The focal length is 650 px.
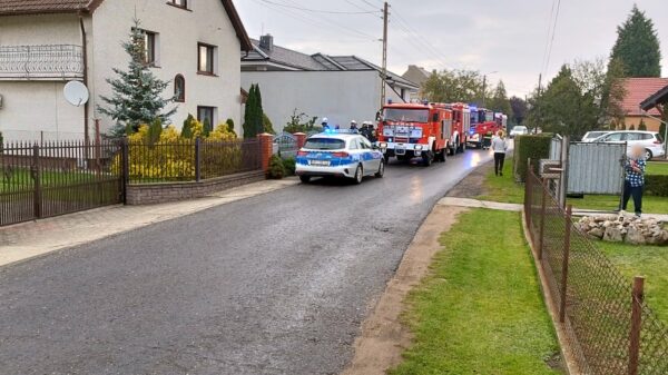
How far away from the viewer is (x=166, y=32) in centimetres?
2525

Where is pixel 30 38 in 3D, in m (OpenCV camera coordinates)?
(-10.55, -5.19, 22.44)

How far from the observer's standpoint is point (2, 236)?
10969mm

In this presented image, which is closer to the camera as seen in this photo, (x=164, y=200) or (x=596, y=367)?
(x=596, y=367)

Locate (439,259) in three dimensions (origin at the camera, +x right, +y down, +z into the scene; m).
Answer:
(1.52, 1.05, 9.35)

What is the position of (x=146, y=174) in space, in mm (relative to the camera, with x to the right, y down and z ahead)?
(-4570, -325, 15719)

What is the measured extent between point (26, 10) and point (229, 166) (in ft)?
31.7

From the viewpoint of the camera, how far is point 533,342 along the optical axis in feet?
19.4

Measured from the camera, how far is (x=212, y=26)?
2825 centimetres

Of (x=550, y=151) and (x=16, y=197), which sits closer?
(x=16, y=197)

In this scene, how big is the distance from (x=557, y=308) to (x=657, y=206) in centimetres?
1136

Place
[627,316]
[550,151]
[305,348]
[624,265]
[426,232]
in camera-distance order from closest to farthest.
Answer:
[627,316] → [305,348] → [624,265] → [426,232] → [550,151]

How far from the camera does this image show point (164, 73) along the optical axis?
2533 centimetres

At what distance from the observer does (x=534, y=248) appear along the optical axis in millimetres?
9953

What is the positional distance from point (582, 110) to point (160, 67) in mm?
20975

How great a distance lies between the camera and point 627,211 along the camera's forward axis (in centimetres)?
1495

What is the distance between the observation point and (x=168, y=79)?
83.7 feet

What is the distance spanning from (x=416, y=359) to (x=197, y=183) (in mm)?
11890

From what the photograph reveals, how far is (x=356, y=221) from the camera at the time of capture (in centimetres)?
1282

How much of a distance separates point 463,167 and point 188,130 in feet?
42.2

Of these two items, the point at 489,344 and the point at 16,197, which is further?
the point at 16,197

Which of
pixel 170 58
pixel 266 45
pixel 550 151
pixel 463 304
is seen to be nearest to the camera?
pixel 463 304

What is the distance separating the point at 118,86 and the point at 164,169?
629 cm
